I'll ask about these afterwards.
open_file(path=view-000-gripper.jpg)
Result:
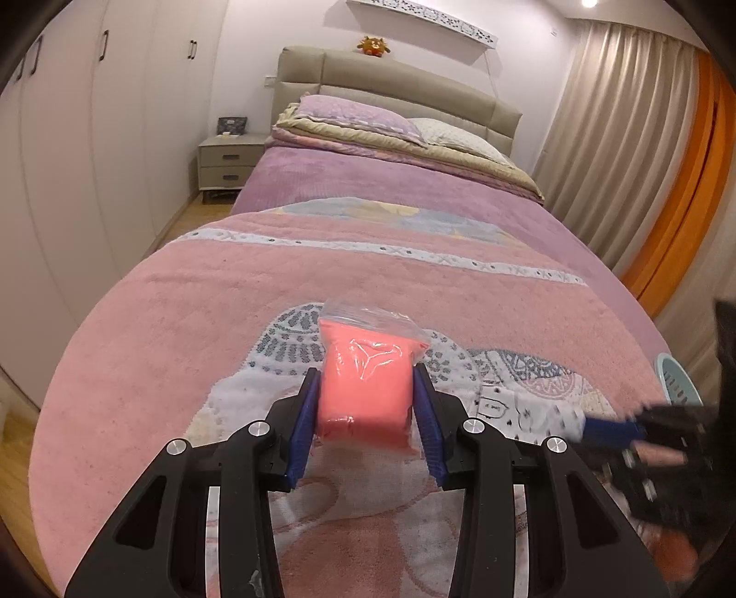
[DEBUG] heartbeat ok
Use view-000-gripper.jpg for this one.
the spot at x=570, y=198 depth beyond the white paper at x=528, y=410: 1.59 metres.
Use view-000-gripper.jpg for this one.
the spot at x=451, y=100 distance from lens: 1.56 metres.
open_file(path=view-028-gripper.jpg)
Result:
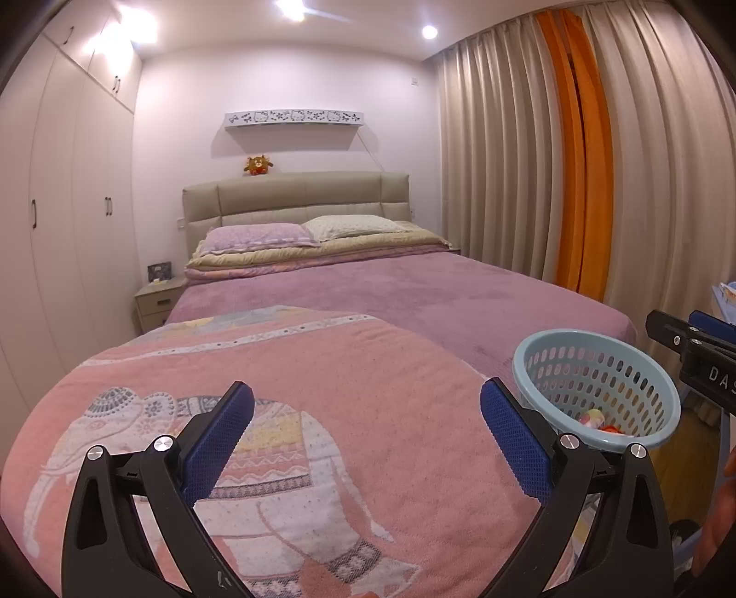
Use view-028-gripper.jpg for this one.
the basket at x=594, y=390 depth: 0.35 metres.
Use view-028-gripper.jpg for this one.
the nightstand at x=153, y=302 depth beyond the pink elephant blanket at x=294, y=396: 1.33 metres.
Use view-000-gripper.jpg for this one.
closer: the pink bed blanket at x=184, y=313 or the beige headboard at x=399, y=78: The pink bed blanket.
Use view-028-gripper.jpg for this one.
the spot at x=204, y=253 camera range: 1.38 metres.
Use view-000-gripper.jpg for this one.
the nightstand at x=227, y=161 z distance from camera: 1.47 metres.
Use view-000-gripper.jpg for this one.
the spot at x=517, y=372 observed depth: 0.17 metres.
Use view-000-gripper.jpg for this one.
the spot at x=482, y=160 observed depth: 1.40 metres.
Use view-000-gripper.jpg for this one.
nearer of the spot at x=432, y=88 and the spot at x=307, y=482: The spot at x=307, y=482.
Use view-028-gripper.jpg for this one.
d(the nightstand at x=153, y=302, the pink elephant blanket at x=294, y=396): 1.96 metres.
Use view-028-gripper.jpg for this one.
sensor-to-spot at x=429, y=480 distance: 0.15 metres.
